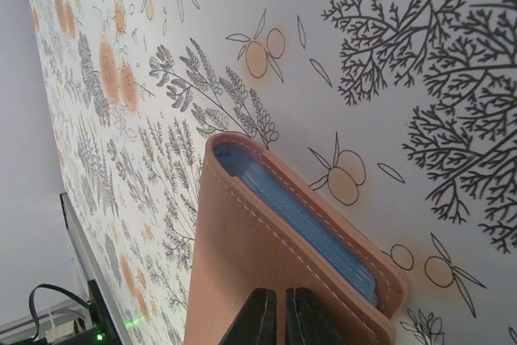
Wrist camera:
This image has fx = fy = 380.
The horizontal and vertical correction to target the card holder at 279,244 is 0.2 centimeters to the left and 1.4 centimeters up.
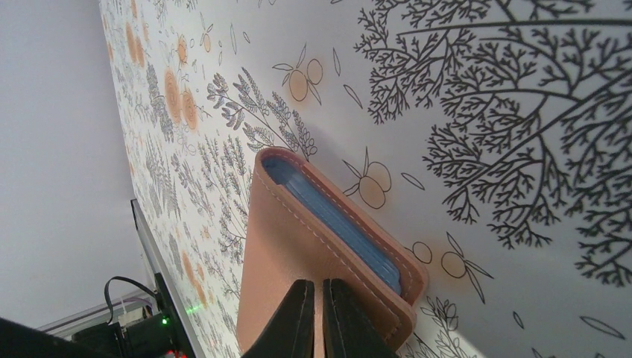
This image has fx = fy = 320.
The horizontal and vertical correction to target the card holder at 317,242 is 0.2 centimeters to the left and 1.4 centimeters up.
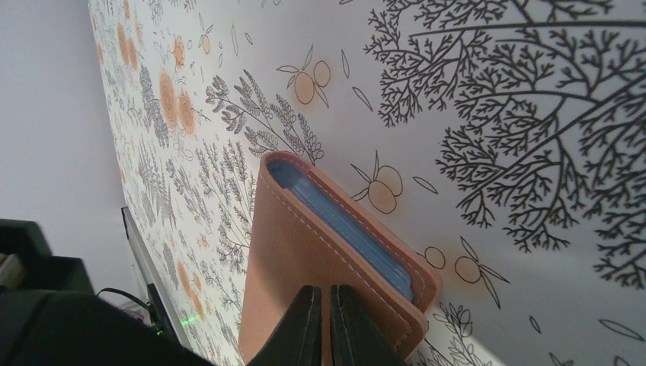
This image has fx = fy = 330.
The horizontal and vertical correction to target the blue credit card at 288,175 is 1.6 centimeters to the left and 2.5 centimeters up.
